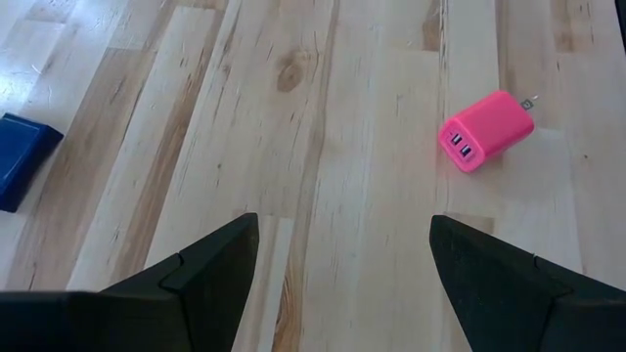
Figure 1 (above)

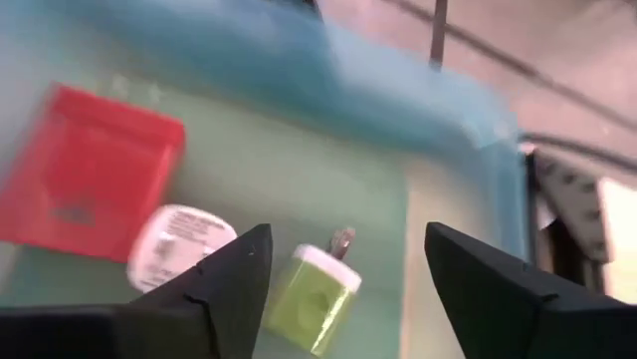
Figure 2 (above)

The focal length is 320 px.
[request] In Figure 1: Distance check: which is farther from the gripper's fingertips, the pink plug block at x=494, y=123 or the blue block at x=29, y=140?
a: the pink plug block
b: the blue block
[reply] b
